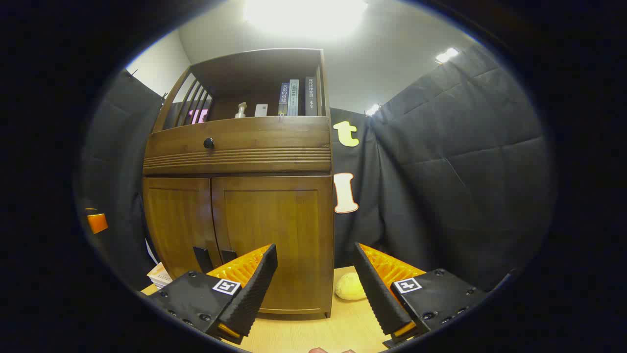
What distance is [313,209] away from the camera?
1.064 ft

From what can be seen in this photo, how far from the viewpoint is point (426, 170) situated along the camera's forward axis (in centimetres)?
70.9

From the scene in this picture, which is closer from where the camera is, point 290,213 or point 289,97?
point 290,213

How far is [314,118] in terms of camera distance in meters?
0.35

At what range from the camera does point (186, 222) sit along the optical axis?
286mm

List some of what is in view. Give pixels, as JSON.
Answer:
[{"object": "light wooden table", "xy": [314, 331]}]

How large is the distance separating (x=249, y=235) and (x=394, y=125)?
44.38 inches

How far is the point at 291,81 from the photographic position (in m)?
0.49

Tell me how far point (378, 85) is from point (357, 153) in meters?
0.80

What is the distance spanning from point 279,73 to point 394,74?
1.07 meters

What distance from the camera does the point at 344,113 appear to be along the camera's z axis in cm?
124.2

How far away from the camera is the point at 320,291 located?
31.9 centimetres

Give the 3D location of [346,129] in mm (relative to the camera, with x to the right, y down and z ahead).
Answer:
(259, -475, 1205)

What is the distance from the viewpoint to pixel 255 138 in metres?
0.33

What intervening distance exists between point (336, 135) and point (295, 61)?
776 mm

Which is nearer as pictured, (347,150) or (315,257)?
(315,257)

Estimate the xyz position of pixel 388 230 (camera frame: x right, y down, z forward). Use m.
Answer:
(0.502, 0.384, 0.945)

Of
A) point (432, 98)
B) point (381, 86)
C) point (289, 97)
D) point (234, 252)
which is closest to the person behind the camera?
point (234, 252)
